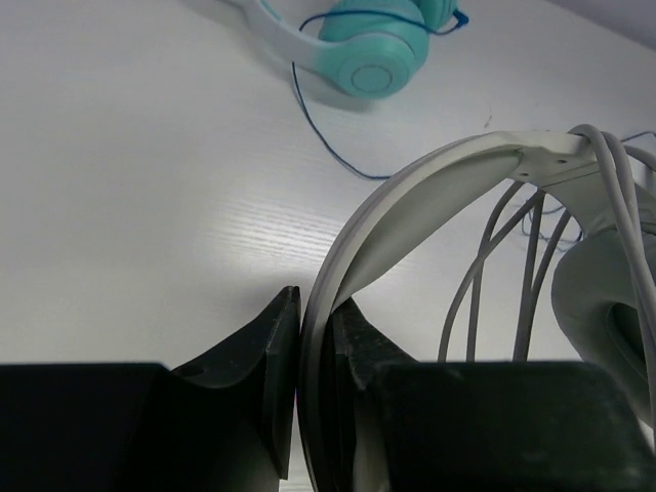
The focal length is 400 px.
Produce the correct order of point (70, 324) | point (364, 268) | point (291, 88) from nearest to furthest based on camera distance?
point (364, 268) < point (70, 324) < point (291, 88)

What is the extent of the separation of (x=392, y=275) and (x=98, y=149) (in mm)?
245

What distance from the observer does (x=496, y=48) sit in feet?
1.433

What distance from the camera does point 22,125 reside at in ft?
0.873

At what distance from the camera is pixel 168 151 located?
297 mm

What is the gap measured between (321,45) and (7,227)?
25.0 cm

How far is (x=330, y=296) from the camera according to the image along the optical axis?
118 mm

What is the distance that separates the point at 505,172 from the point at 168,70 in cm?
27.2

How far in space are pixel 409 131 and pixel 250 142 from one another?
0.498ft

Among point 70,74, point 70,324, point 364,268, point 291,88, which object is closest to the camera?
point 364,268

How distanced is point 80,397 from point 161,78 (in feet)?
1.070

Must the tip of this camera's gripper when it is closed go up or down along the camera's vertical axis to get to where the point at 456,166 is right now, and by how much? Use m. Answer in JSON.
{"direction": "up", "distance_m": 0.044}

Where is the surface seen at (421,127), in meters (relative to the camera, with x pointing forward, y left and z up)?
(0.384, -0.087, 0.119)

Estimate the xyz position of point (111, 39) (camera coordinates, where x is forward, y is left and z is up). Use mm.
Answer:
(294, 163, 157)

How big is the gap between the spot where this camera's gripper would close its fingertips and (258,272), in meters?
0.166

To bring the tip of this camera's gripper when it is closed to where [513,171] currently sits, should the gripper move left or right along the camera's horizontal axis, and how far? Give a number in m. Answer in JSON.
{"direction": "right", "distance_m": 0.073}

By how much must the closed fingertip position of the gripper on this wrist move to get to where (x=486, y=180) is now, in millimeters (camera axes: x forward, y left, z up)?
(-9, -60, 41)

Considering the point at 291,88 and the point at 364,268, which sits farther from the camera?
the point at 291,88

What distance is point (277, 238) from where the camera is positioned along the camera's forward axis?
1.040ft

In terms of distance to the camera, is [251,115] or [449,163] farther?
[251,115]

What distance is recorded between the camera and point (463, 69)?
0.415 metres

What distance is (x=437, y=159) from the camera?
0.414 ft

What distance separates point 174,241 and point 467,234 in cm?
26.2

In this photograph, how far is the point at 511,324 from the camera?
0.385 metres

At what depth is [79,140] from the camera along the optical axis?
277mm

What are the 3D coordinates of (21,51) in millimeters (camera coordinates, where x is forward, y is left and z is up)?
(272, 212, 137)

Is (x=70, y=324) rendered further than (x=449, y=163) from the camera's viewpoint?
Yes
